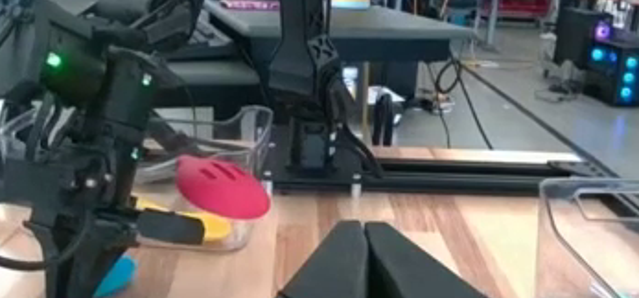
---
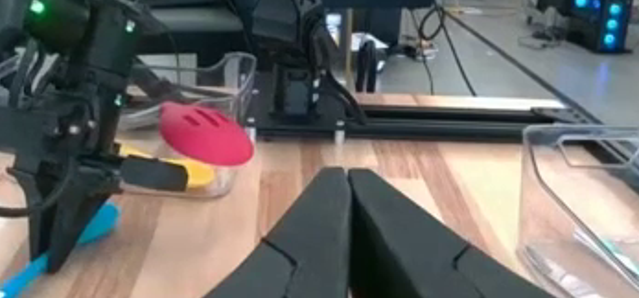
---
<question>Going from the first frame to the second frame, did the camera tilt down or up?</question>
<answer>Down.</answer>
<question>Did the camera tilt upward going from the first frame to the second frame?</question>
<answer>No.</answer>
